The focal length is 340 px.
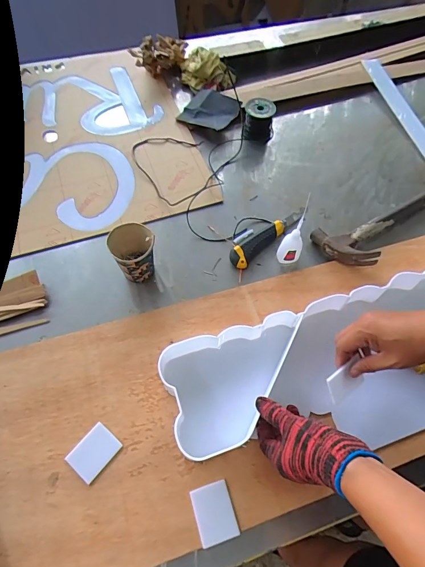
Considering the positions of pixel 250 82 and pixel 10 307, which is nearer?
pixel 10 307

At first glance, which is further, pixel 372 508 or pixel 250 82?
pixel 250 82

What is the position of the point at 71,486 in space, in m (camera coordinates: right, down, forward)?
(-0.189, 0.271, 0.461)

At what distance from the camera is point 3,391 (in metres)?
0.519

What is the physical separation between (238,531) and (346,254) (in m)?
0.462

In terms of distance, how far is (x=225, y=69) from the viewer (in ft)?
2.855

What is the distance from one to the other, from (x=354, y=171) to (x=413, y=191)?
134 mm

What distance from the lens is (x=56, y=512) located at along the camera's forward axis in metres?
0.447

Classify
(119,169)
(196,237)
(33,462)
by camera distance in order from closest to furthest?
(33,462), (196,237), (119,169)

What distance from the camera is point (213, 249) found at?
0.670 meters

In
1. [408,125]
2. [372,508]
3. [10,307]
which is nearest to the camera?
[372,508]

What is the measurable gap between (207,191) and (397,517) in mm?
587

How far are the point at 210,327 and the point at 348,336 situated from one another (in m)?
0.222

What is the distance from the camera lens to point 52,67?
94.5cm

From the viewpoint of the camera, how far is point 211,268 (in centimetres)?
65.1

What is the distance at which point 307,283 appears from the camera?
0.620 m

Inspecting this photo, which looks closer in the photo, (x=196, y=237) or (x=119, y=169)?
(x=196, y=237)

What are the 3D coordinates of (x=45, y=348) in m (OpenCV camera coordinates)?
(-0.267, 0.104, 0.552)

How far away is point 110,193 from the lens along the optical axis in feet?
2.406

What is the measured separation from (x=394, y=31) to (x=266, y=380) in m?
1.134

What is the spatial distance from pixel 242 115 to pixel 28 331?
2.111 feet

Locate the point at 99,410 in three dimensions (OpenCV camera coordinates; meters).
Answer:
(-0.167, 0.188, 0.509)

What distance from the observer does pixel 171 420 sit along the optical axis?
1.656 feet
